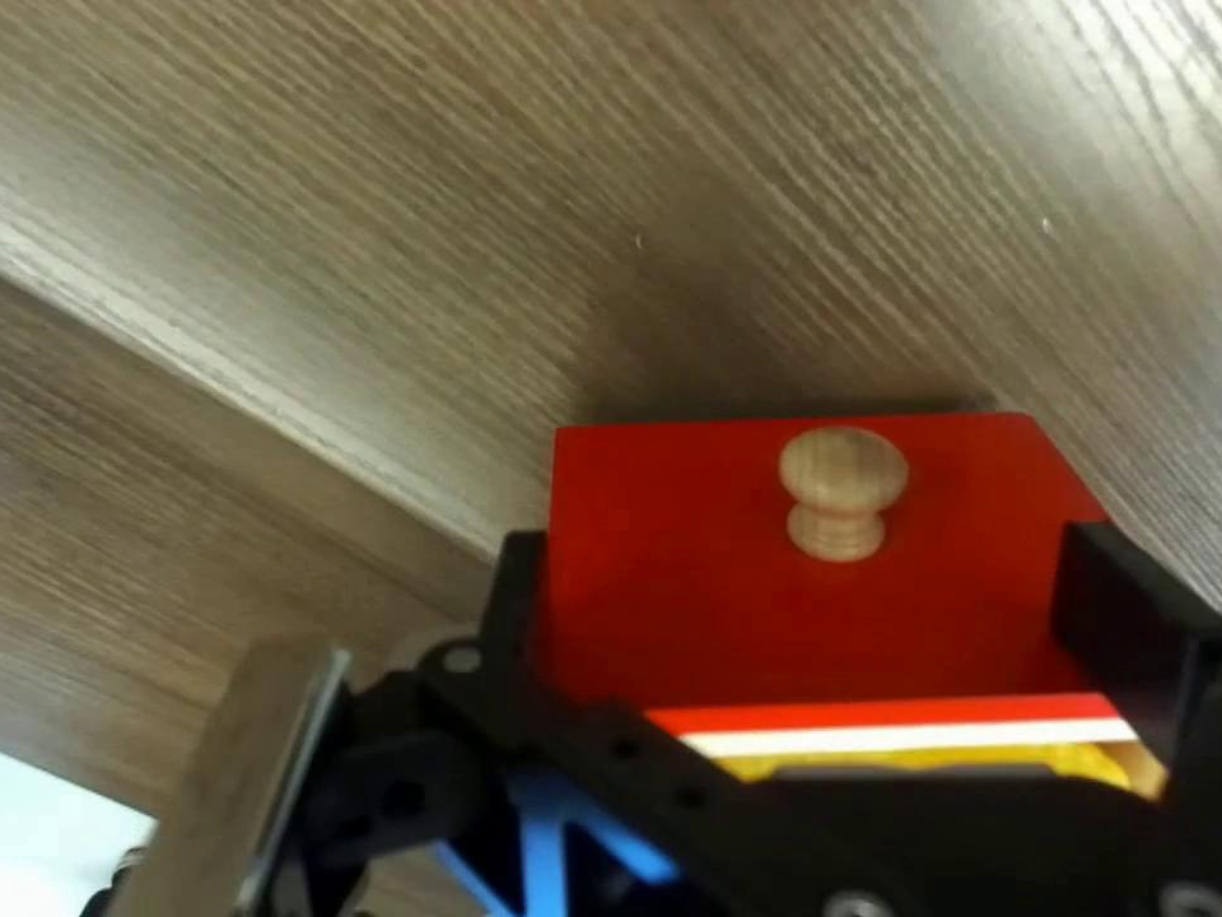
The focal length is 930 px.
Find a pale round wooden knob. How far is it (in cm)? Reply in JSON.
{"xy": [844, 469], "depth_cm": 18.0}
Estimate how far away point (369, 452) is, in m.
0.24
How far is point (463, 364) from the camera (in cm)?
22.6
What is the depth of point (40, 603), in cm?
26.5
